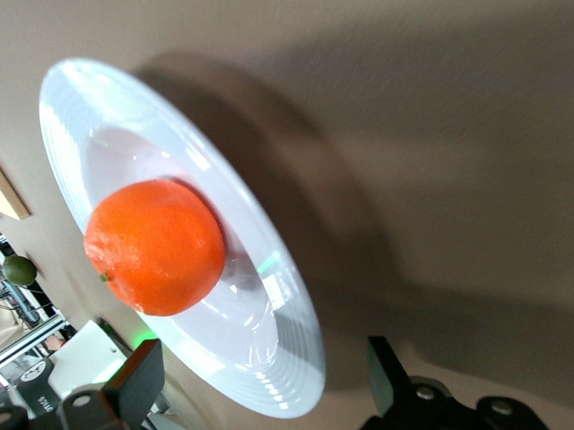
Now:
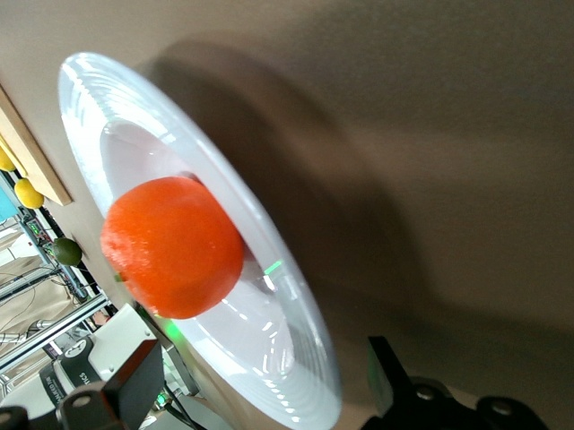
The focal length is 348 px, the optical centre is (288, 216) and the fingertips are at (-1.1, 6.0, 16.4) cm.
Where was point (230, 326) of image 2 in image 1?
[209, 326]
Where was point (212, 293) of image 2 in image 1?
[197, 290]
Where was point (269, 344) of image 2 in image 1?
[251, 338]
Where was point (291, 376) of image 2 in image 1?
[276, 363]
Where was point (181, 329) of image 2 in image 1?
[158, 334]
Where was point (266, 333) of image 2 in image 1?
[248, 327]
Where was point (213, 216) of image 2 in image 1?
[198, 215]
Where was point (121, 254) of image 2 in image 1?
[109, 253]
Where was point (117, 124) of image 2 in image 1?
[103, 128]
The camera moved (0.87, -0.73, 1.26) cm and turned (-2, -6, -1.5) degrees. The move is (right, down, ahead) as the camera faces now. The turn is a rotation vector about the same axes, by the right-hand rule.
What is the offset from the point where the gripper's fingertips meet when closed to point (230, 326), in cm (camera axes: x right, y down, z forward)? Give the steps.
Same point in image 1: (209, 326)
Lens distortion: small
With the camera's turn undone = (209, 326) rotated by (2, 6, 1.5) degrees = (245, 309)
Disparity in y = 309 − 326 = -17 px
Pixels from centre = 309 − 216 = 93 px
Depth = (focal length × move down − pixels from centre × move ahead) / disparity = (348 × (-0.73) − 93 × 1.26) / (-17) = (-254.04 − 117.18) / (-17) = -371.22 / (-17) = 21.8 cm
Right of the camera = (x − centre x) × depth / focal length = (230 − 288) × 21.8 / 348 = -3.6 cm
Down from the camera = (y − centre y) × depth / focal length = (326 − 216) × 21.8 / 348 = 6.9 cm
Offset = (right, down, depth) − fingertips = (-3.6, 6.9, 21.8) − (-1.1, 6.0, 16.4) = (-2.5, 0.9, 5.4) cm
Would the fingertips close on that exact spot? no
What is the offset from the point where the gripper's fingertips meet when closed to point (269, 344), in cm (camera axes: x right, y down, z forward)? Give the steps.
Same point in image 1: (251, 338)
Lens distortion: small
With the camera's turn undone = (251, 338) rotated by (2, 6, 1.5) degrees = (285, 323)
Disparity in y = 323 − 344 = -21 px
Pixels from centre = 323 − 216 = 107 px
Depth = (focal length × move down − pixels from centre × move ahead) / disparity = (348 × (-0.73) − 107 × 1.26) / (-21) = (-254.04 − 134.82) / (-21) = -388.86 / (-21) = 18.5 cm
Right of the camera = (x − centre x) × depth / focal length = (269 − 288) × 18.5 / 348 = -1.0 cm
Down from the camera = (y − centre y) × depth / focal length = (344 − 216) × 18.5 / 348 = 6.8 cm
Offset = (right, down, depth) − fingertips = (-1.0, 6.8, 18.5) − (-1.1, 6.0, 16.4) = (0.1, 0.8, 2.1) cm
Would the fingertips close on that exact spot? no
